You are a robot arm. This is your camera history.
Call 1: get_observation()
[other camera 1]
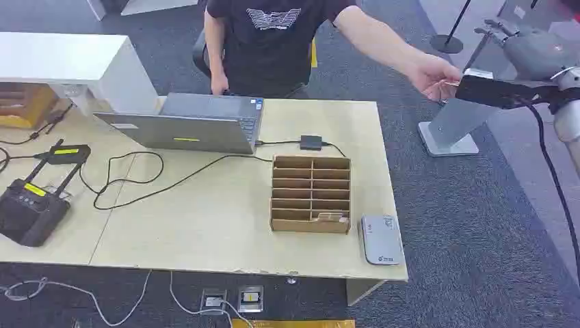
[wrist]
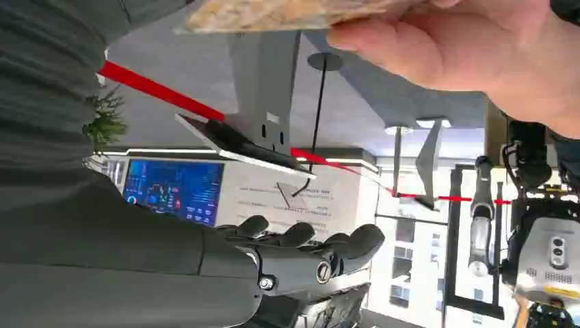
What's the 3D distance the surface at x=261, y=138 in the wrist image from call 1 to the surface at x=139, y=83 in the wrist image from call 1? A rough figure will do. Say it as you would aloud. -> forty-four centimetres
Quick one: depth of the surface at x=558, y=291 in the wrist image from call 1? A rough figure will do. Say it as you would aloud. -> one hundred thirty-one centimetres
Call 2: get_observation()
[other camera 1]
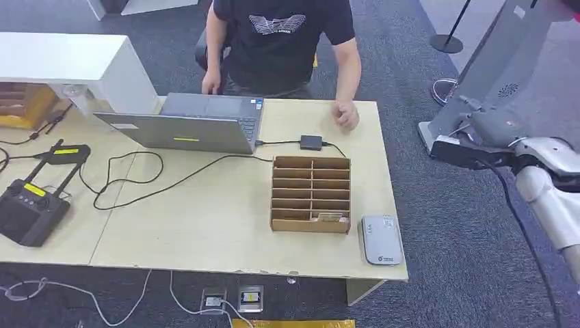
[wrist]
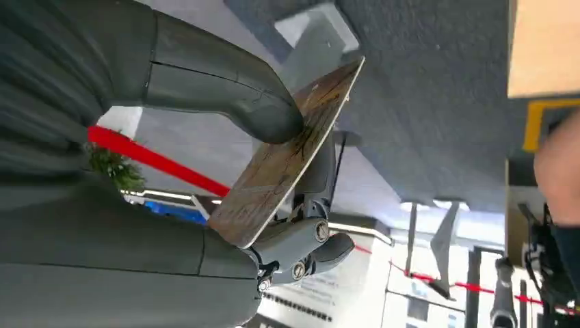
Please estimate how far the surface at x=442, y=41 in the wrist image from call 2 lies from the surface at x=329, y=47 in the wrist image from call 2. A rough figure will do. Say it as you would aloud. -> fifty-two centimetres
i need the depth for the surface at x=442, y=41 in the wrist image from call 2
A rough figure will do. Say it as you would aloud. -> one hundred thirty-five centimetres
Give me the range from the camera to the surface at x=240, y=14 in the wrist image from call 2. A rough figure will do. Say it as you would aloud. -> one hundred fifty centimetres
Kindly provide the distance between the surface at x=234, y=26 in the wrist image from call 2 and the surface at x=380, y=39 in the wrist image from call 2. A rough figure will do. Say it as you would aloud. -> seventy-seven centimetres
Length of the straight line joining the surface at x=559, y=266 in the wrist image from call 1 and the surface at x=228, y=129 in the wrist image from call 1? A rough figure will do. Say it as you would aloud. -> one hundred fifty-seven centimetres
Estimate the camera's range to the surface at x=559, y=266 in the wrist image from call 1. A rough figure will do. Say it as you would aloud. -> one hundred thirty-two centimetres
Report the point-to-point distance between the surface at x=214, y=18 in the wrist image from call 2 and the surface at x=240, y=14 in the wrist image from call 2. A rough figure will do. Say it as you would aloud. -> seventeen centimetres
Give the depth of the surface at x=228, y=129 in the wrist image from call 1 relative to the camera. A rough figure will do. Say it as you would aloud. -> one hundred twelve centimetres
